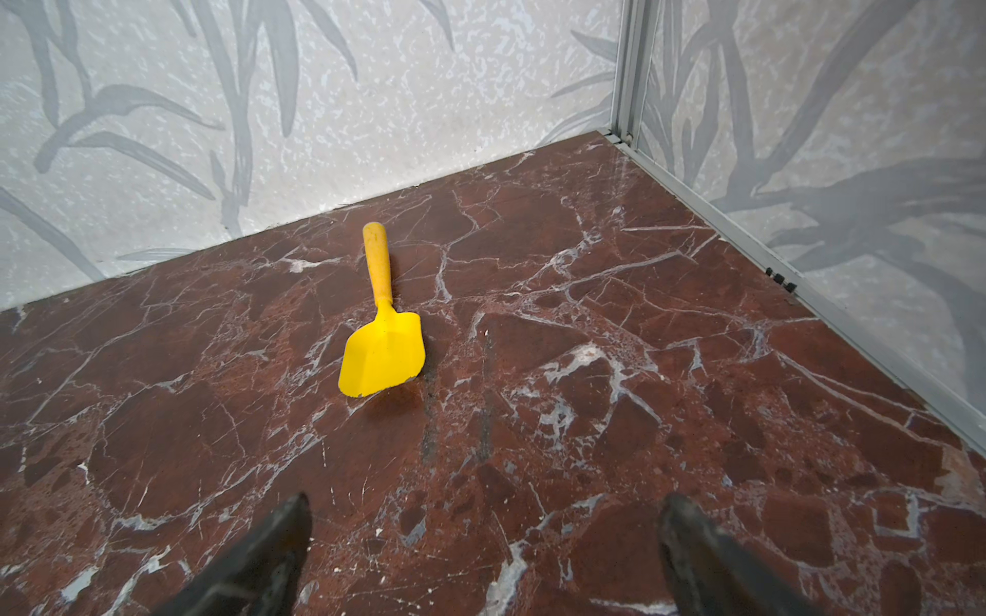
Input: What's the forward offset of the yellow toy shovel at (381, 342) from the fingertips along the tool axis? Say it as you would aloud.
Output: Twenty centimetres
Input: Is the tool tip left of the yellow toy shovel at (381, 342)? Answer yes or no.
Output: No
